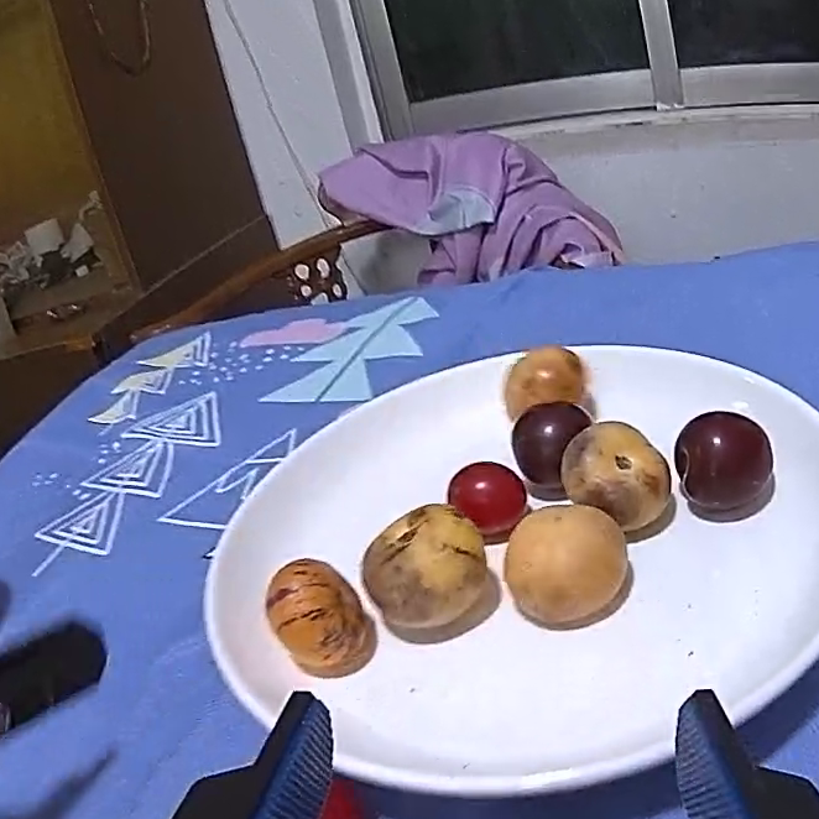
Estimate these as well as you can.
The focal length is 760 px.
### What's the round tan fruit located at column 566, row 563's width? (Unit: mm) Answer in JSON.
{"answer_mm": 44}

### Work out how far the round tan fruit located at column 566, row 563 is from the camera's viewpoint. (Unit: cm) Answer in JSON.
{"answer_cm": 26.1}

